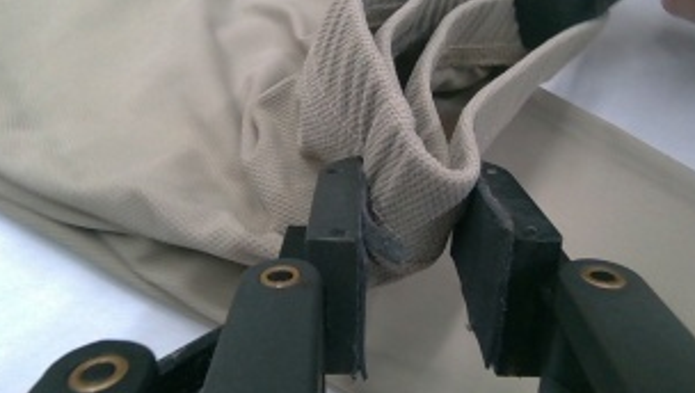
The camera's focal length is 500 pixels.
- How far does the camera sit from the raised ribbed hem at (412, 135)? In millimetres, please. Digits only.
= 95
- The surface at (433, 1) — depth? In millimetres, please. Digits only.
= 131
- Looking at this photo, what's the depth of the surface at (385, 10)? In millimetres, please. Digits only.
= 131
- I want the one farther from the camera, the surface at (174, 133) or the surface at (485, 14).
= surface at (174, 133)
